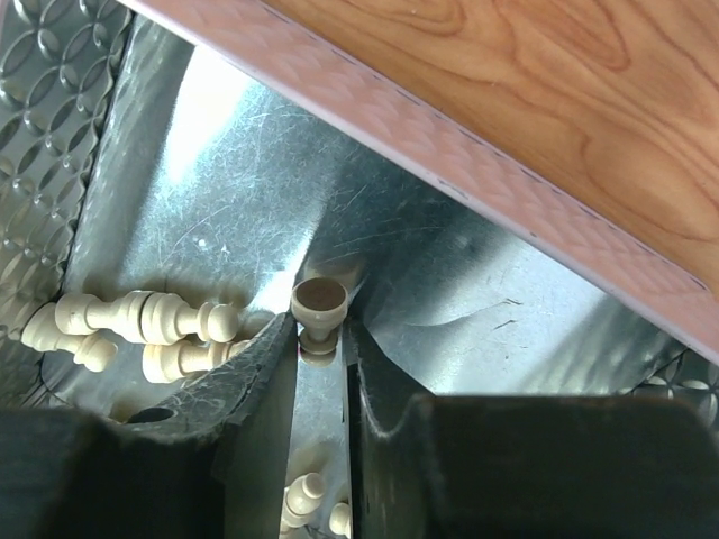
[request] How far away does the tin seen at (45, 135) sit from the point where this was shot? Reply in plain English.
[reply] The tin seen at (45, 135) lies at roughly 10.5 cm from the camera.
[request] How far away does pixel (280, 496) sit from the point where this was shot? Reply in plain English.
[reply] Pixel (280, 496) lies at roughly 12.0 cm from the camera.
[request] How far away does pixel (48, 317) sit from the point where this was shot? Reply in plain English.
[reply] Pixel (48, 317) lies at roughly 15.2 cm from the camera.
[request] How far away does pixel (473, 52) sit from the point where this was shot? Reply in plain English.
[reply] Pixel (473, 52) lies at roughly 11.2 cm from the camera.
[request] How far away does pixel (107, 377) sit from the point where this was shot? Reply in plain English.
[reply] Pixel (107, 377) lies at roughly 17.9 cm from the camera.
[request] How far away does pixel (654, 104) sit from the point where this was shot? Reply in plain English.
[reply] Pixel (654, 104) lies at roughly 11.2 cm from the camera.
